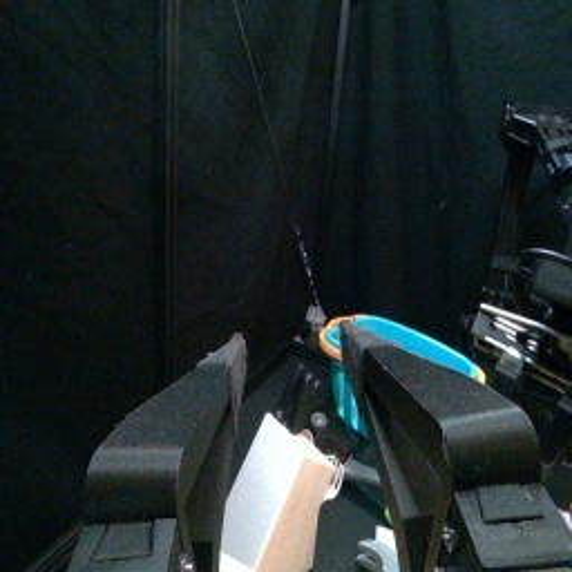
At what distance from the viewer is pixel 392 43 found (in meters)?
0.93

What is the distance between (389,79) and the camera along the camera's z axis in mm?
932
